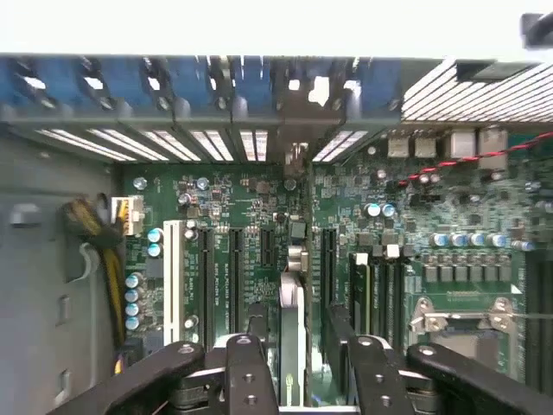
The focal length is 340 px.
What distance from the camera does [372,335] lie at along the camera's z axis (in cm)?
23.0

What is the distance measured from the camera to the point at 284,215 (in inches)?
9.05

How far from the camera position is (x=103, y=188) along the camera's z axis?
211 millimetres

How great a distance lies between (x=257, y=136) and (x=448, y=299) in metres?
0.181

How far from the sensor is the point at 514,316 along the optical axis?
23.5cm

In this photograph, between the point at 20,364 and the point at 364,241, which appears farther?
the point at 364,241

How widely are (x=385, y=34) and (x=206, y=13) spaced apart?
0.043 metres

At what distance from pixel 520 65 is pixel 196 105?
96mm

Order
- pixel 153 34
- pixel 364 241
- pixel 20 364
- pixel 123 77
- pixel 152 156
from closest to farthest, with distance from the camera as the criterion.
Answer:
pixel 153 34 < pixel 123 77 < pixel 20 364 < pixel 152 156 < pixel 364 241

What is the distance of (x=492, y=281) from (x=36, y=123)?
10.90 inches

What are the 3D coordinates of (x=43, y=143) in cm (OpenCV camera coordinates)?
(-10.6, -3.1, 15.4)

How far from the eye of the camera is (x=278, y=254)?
230 millimetres

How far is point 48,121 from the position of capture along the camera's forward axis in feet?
0.397

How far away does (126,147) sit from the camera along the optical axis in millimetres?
170

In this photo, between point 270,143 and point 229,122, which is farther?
point 270,143

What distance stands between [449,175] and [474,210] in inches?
1.21

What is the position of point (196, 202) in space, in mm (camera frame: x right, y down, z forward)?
(-53, -6, 228)

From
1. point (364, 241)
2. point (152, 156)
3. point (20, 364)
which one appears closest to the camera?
point (20, 364)

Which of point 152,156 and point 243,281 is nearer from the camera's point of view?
point 152,156

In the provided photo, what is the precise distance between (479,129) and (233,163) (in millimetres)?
156

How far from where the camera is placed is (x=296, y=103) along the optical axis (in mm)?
123

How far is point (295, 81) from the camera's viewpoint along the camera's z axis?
12.1 centimetres

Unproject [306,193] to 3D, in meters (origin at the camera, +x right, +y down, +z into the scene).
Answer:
(0.021, -0.012, 0.229)
